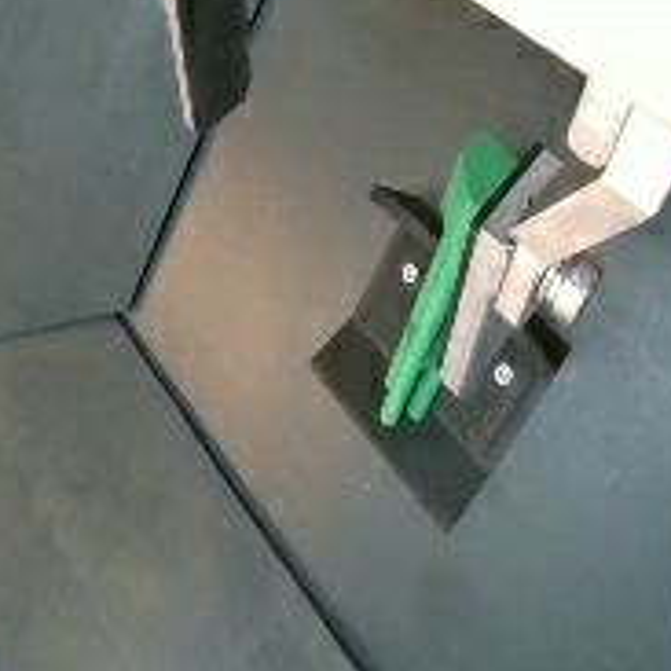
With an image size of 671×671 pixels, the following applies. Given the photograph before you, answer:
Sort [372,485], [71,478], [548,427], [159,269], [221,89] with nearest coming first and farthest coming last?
[221,89] → [548,427] → [372,485] → [71,478] → [159,269]

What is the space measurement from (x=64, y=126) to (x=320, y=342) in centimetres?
23.6

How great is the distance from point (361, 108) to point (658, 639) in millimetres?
304

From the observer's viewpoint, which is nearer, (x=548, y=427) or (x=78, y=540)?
(x=548, y=427)

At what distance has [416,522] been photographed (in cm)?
39.8

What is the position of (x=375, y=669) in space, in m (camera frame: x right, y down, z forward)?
(0.029, 0.182, 0.420)

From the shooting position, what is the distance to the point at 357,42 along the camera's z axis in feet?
1.29

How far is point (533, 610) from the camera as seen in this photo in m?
0.37

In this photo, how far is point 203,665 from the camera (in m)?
0.41

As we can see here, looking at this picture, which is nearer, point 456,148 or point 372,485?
point 456,148

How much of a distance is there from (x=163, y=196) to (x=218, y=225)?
0.171ft

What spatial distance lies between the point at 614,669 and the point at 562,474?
0.294 ft

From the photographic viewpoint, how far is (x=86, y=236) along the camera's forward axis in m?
0.47

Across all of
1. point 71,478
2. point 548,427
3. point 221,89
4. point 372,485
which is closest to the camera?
point 221,89

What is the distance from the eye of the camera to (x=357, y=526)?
41.8 cm

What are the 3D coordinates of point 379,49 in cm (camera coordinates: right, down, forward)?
(3.0, -14.5, 38.7)

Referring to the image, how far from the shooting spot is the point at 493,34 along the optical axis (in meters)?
0.35

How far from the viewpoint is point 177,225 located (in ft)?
1.56

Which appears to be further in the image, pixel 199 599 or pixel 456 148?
pixel 199 599

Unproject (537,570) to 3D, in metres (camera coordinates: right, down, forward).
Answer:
(0.125, 0.110, 0.365)

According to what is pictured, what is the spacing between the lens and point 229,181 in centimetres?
44.8

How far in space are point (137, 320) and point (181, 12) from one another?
391mm

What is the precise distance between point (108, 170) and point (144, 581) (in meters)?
0.24
